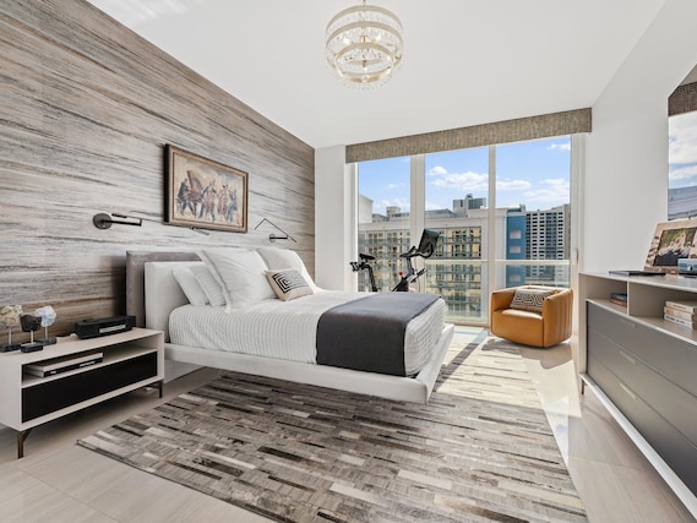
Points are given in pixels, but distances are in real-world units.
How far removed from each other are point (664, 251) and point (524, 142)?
2759 millimetres

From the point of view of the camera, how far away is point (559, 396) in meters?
2.32

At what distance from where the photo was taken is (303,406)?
218 cm

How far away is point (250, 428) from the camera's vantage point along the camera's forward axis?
1905mm

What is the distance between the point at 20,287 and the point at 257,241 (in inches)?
89.6

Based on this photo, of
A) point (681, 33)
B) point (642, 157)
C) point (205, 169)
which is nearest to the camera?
point (681, 33)

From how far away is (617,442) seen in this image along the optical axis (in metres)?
1.73

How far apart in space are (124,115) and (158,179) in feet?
1.68

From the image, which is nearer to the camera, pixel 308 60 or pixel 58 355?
pixel 58 355

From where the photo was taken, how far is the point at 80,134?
2.26 meters

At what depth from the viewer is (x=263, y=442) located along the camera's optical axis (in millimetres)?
1752

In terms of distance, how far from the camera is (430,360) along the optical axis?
2099 millimetres

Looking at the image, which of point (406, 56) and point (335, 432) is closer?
point (335, 432)

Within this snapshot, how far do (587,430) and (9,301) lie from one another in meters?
3.39

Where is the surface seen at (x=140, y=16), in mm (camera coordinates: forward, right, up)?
(2439, -1522, 1791)

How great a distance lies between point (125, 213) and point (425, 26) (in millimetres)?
2697

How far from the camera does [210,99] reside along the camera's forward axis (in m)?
3.30

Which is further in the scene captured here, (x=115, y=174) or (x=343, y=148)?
(x=343, y=148)

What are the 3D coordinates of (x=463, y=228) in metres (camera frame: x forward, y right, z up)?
(4.79, 1.67, 0.48)

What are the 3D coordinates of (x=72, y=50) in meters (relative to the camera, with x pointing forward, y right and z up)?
(2.21, -1.82, 1.39)

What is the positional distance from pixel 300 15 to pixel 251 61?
794mm

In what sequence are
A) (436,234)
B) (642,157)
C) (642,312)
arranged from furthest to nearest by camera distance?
(436,234) → (642,157) → (642,312)

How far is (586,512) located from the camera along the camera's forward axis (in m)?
1.26
